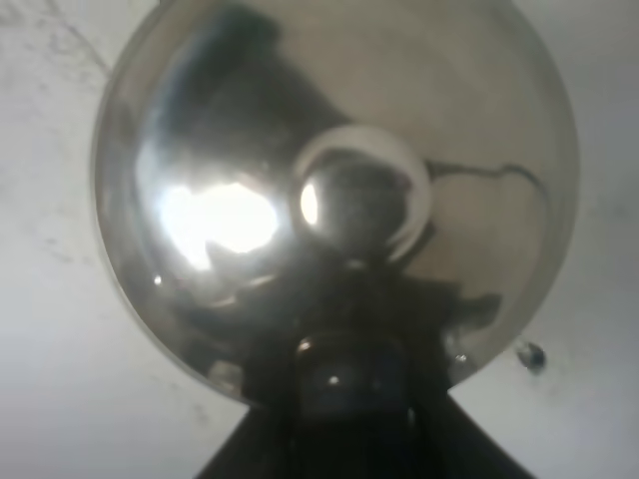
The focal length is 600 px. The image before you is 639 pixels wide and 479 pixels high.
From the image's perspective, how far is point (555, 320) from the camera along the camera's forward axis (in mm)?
223

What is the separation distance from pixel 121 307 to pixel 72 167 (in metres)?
0.052

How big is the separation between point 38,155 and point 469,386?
0.174 meters

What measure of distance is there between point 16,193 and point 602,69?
210 mm

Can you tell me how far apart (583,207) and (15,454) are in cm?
22.2

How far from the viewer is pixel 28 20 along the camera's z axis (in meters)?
0.205

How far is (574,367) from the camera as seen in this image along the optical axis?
225 mm

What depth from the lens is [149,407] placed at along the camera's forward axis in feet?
0.713

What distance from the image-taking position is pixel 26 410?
21.5cm

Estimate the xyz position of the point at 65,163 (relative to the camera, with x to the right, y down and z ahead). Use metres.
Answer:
(-0.087, -0.028, 0.209)

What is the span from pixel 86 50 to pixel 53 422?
5.14 inches

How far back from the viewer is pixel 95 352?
21.5 cm

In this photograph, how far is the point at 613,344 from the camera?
22.5 cm

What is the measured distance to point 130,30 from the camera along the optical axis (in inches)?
8.11

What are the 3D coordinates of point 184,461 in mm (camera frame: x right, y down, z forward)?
(-49, 79, 220)

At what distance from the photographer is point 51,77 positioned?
20.6 centimetres

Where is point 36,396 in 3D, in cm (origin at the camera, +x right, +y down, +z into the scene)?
(-10.0, 5.4, 21.5)
